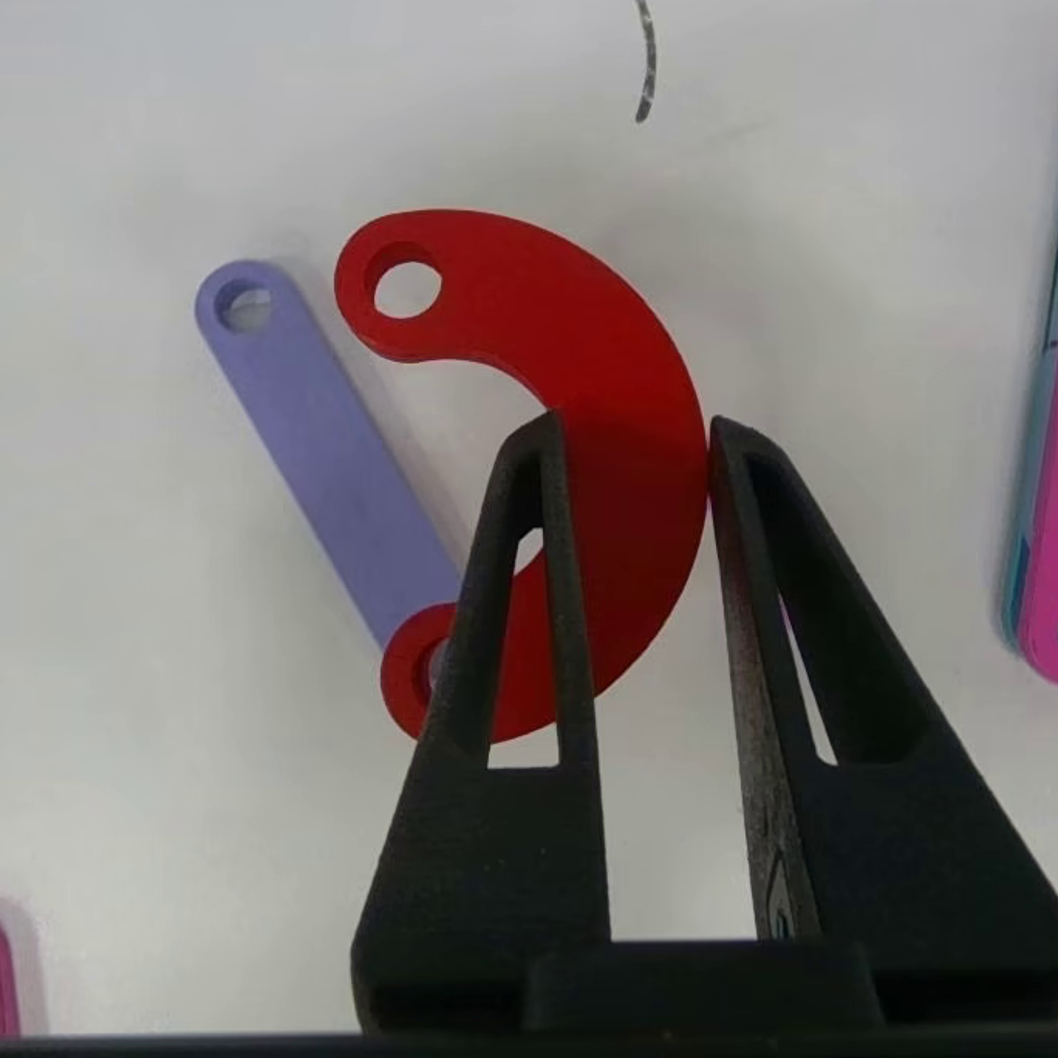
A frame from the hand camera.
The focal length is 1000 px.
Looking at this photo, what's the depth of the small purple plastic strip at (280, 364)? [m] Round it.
0.18m or so.

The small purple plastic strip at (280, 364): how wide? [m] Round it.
0.02m wide.

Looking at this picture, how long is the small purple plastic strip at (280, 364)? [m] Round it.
About 0.07m, I think.

